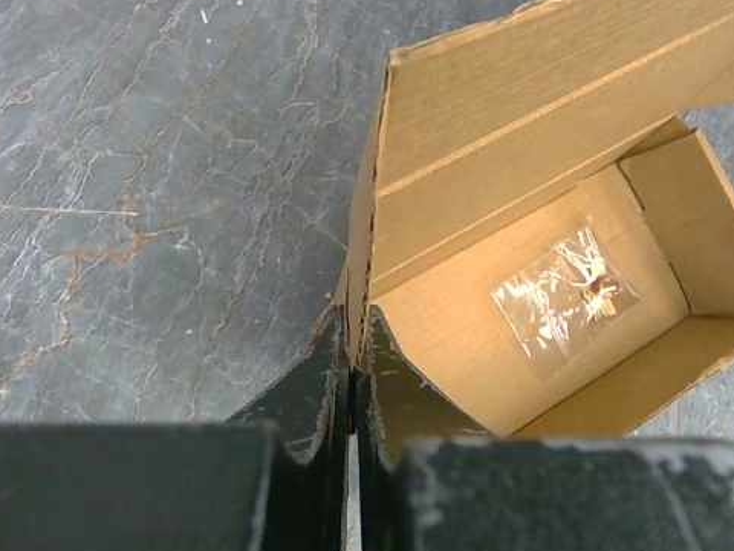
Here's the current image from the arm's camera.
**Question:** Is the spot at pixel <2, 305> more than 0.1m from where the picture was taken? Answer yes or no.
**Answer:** Yes

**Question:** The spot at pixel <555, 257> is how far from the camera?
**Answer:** 28.6cm

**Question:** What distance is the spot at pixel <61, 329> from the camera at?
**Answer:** 25.1cm

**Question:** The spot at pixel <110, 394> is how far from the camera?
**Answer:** 25.1cm

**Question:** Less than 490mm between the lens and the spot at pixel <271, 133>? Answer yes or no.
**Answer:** Yes

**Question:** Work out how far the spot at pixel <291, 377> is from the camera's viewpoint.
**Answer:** 10.1cm

